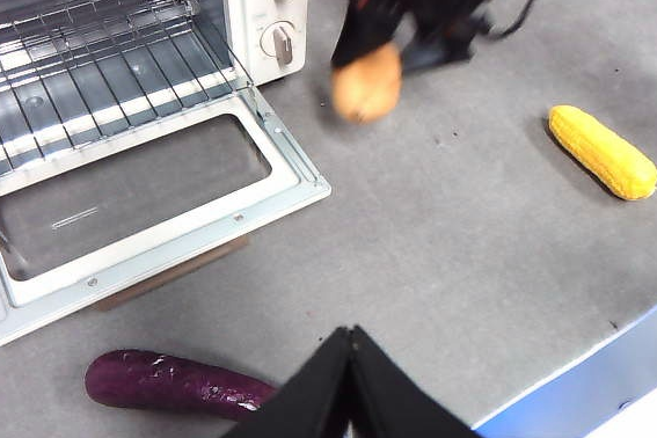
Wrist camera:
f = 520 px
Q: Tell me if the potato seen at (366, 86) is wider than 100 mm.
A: no
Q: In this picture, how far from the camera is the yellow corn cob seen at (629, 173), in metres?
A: Depth: 0.526 m.
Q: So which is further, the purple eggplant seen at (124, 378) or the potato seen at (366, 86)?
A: Probably the potato.
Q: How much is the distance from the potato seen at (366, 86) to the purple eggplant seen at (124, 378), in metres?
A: Around 0.332 m, point to point.
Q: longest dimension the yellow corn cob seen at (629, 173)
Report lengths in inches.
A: 5.3 in, roughly.
